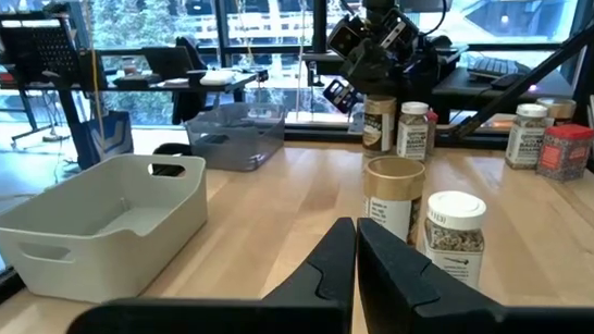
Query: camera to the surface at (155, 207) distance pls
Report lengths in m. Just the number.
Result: 0.508
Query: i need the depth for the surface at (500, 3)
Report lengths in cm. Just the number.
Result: 320.0
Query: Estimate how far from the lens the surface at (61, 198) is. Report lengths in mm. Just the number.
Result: 406
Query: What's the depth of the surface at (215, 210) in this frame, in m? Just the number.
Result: 0.504
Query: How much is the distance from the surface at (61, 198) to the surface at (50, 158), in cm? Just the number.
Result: 357.8
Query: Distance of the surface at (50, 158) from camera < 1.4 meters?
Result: nope
